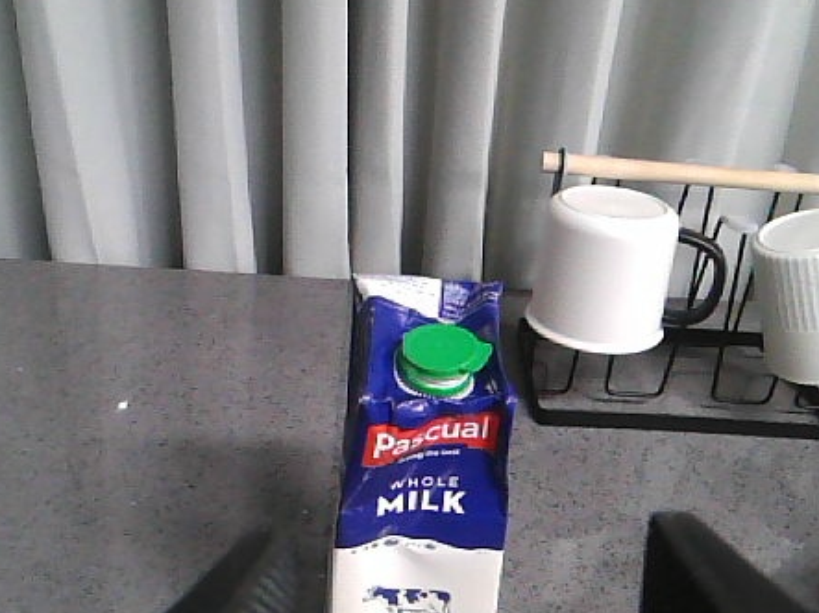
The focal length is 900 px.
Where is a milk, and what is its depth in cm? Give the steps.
Location: (420, 521)
Endpoints: (341, 492), (507, 507)
Apparent size = √((507 - 341)² + (507 - 492)²) = 167 px
Real size ≈ 6.8 cm
Distance from the camera = focal length · real size / apparent size = 900 · 6.8 / 167 = 36.6 cm
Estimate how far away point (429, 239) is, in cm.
81.3
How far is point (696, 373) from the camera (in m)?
0.714
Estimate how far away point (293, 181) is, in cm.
75.1
